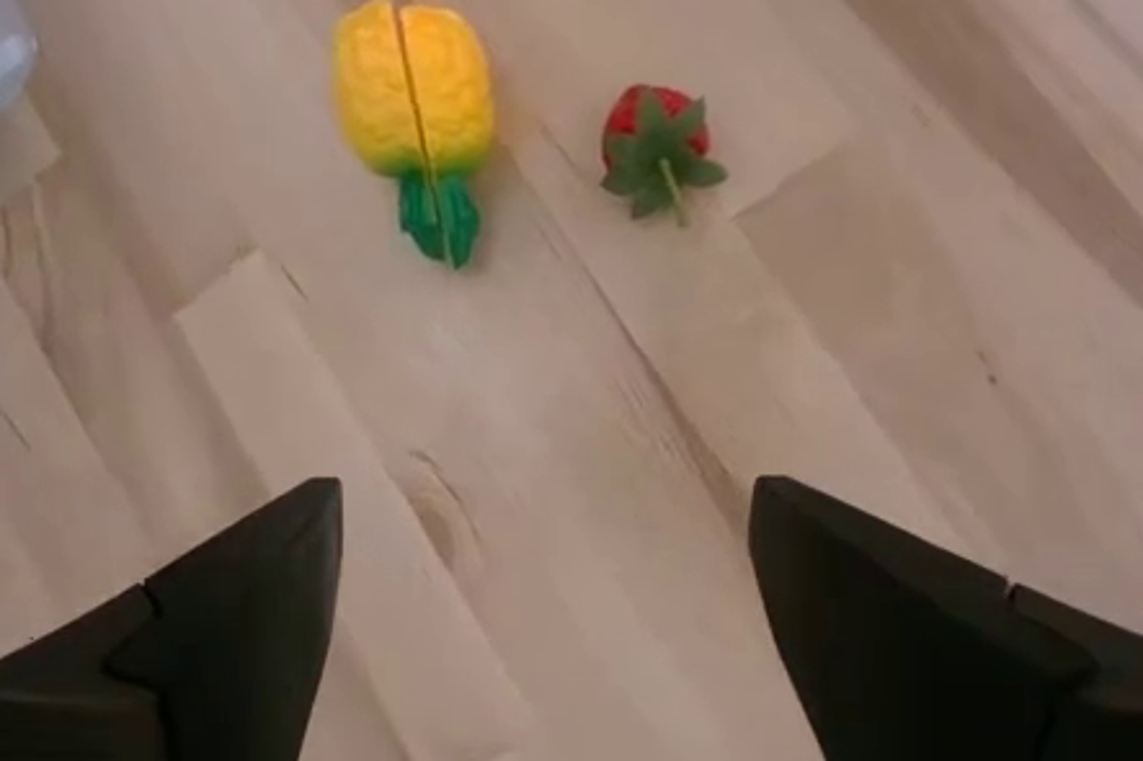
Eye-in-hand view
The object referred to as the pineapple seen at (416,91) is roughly 0.070m long.
